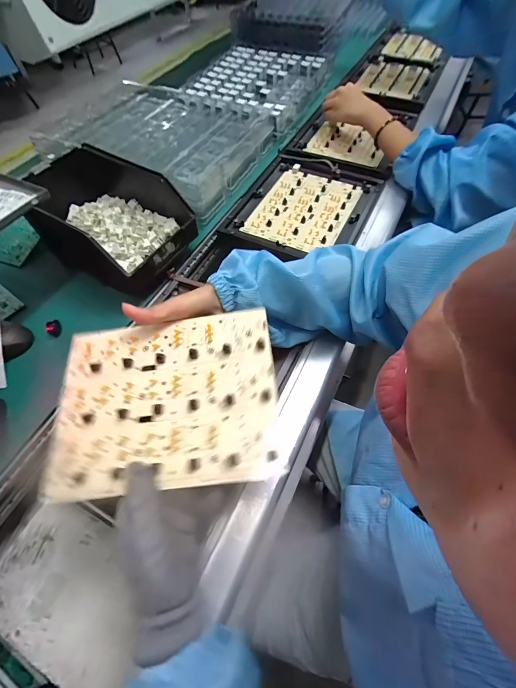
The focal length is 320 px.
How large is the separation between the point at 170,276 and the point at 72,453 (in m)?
0.307

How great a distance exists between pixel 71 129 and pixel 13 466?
2.105 ft

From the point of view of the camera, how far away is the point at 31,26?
0.488 metres

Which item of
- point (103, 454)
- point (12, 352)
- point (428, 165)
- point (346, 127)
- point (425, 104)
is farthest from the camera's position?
point (425, 104)

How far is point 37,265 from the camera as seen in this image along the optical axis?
0.531 metres

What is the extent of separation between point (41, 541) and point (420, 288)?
56.1 cm

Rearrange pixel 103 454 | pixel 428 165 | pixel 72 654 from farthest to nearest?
pixel 428 165 → pixel 72 654 → pixel 103 454

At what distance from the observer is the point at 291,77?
2.775ft

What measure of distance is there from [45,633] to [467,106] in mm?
2570

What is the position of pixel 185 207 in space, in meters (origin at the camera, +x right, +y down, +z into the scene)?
(-0.111, -0.210, 0.486)

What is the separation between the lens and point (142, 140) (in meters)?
0.626

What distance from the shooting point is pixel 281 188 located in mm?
637

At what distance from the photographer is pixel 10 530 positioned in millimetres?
428

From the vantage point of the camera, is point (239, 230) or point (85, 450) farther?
point (239, 230)

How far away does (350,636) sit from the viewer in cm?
27.5

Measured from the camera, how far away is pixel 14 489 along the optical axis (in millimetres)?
385

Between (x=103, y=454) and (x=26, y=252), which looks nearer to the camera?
(x=103, y=454)

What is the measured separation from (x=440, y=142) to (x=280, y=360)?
19.73 inches

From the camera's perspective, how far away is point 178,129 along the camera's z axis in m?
0.678

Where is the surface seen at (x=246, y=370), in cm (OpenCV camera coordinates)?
(-1.1, 2.6, 31.2)

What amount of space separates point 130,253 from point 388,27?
118.6cm

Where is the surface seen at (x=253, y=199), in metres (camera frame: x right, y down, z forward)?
(-0.009, -0.283, 0.619)

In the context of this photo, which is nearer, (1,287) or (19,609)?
(19,609)
